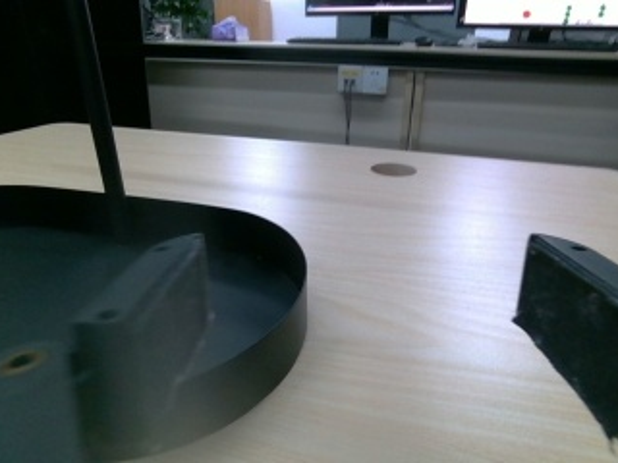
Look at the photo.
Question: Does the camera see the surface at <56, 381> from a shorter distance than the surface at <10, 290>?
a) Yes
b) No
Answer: a

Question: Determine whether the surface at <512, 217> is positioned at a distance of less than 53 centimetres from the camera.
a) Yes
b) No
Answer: a

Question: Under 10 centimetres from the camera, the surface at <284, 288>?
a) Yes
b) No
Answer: b

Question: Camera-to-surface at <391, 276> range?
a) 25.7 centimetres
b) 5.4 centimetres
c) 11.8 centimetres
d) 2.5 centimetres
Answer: a

